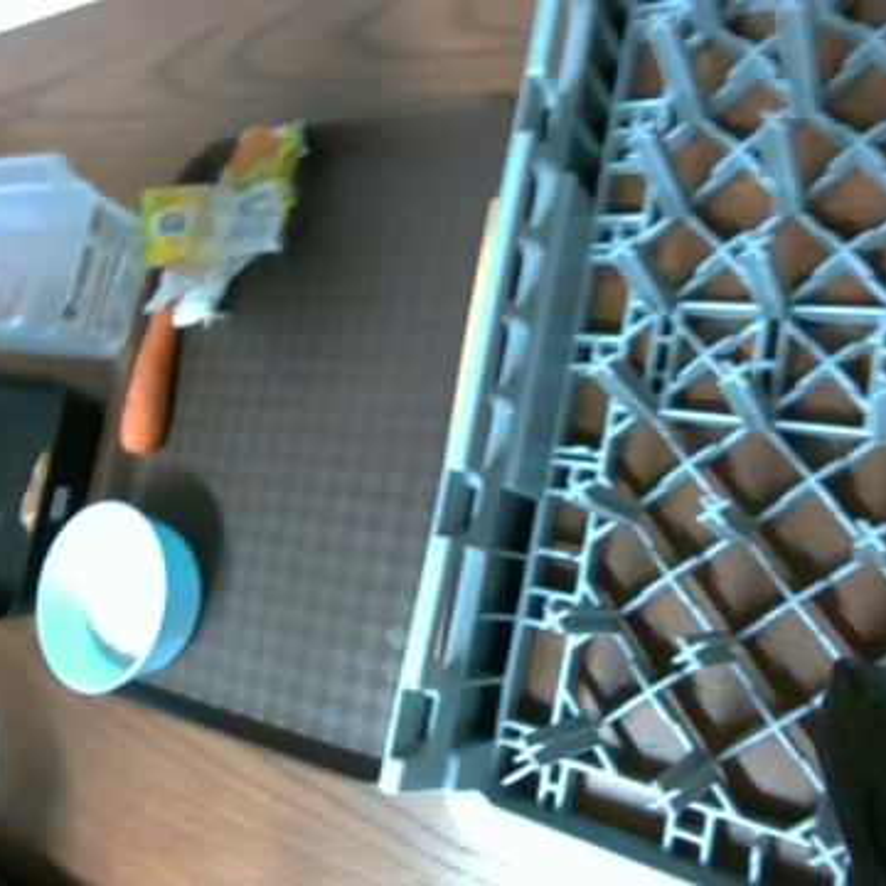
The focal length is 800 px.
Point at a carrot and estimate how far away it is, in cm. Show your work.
Pixel: (143, 419)
Opposite edges: (138, 454), (168, 305)
Apparent span = sqrt((168 - 138)^2 + (454 - 305)^2) = 152 px
Real span: about 11.1 cm
Distance = focal length * real span / apparent span = 800 * 11.1 / 152 = 58.4 cm
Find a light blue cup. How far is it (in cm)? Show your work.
Pixel: (116, 579)
Opposite edges: (119, 503), (119, 685)
Apparent span = 685 - 503 = 182 px
Real span: about 11.9 cm
Distance = focal length * real span / apparent span = 800 * 11.9 / 182 = 52.3 cm
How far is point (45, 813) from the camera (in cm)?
56.5
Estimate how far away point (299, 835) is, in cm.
46.0
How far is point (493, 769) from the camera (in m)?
0.395
